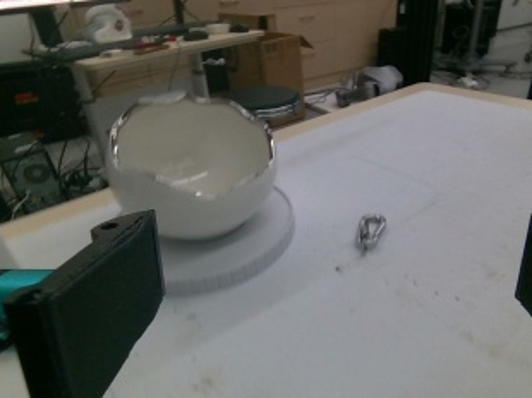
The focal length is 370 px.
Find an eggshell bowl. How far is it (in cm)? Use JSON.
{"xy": [191, 165], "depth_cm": 35.1}
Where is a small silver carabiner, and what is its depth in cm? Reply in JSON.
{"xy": [371, 227], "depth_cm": 33.9}
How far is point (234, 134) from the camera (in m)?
0.344
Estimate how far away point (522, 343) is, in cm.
22.7
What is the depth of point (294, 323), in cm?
24.8
